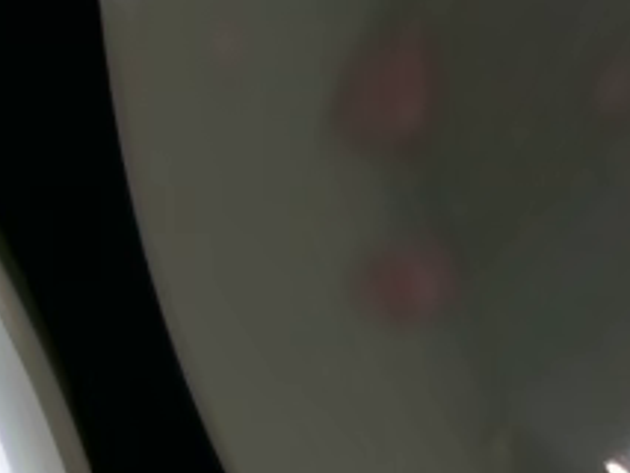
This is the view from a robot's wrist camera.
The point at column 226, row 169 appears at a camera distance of 81 millimeters.
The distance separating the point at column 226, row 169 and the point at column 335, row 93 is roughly 10 millimeters.
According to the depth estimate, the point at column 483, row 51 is 81 millimeters from the camera.
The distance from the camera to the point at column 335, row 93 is 80 millimeters.
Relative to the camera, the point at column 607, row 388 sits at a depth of 88 millimeters.
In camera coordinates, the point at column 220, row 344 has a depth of 84 millimeters.
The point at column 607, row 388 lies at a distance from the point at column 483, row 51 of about 30 millimeters.
